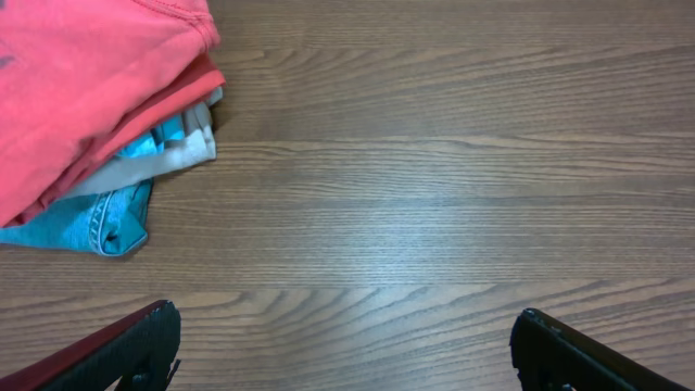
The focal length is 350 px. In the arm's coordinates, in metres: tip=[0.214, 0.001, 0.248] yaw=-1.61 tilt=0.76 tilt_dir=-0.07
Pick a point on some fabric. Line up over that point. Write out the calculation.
Fabric: at (95, 53)
Going straight down, the gripper lands at: (339, 312)
Offset right in the picture ≈ -0.183 m
Offset up in the picture ≈ 0.180 m
Picture right, in the arm's axes = (cos(yaw), sin(yaw)) = (cos(-1.61), sin(-1.61)) = (-0.039, -0.999)
Picture up, in the arm's axes = (-sin(yaw), cos(yaw)) = (0.999, -0.039)
Move = offset right * picture right + offset up * picture up = -0.183 * (-0.039, -0.999) + 0.180 * (0.999, -0.039) = (0.187, 0.176) m
Goal = tip + move = (0.214, 0.001) + (0.187, 0.176) = (0.401, 0.177) m
Distance to move = sqrt(0.187^2 + 0.176^2) = 0.257 m
Lined up to begin with (within 0.02 m)? 0.257 >= 0.02, so no
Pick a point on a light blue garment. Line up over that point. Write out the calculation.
Light blue garment: at (92, 223)
Going straight down, the gripper lands at: (339, 312)
Offset right in the picture ≈ -0.229 m
Offset up in the picture ≈ 0.076 m
Picture right, in the arm's axes = (cos(yaw), sin(yaw)) = (cos(-1.61), sin(-1.61)) = (-0.039, -0.999)
Picture up, in the arm's axes = (-sin(yaw), cos(yaw)) = (0.999, -0.039)
Move = offset right * picture right + offset up * picture up = -0.229 * (-0.039, -0.999) + 0.076 * (0.999, -0.039) = (0.085, 0.226) m
Goal = tip + move = (0.214, 0.001) + (0.085, 0.226) = (0.299, 0.227) m
Distance to move = sqrt(0.085^2 + 0.226^2) = 0.241 m
Lined up to begin with (within 0.02 m)? 0.241 >= 0.02, so no
